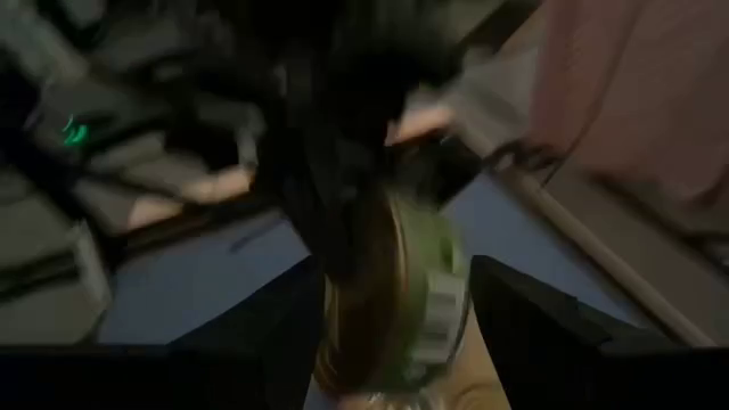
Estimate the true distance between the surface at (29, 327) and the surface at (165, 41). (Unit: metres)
0.863 metres
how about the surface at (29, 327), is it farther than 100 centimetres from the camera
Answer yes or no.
No
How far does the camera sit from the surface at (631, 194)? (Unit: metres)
1.676 metres
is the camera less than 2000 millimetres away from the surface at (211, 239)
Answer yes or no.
Yes
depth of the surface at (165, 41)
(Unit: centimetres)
110.7 centimetres
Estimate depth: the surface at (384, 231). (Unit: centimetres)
16.0 centimetres
